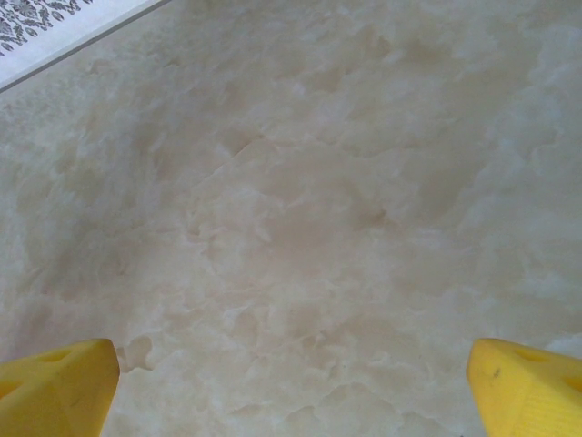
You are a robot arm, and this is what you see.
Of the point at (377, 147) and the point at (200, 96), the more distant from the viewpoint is the point at (200, 96).
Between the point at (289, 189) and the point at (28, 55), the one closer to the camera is the point at (289, 189).
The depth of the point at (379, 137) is 0.26 m.
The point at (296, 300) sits 0.24 m from the camera.
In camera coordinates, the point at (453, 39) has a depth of 0.26 m.
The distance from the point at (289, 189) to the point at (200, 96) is 0.16 m.
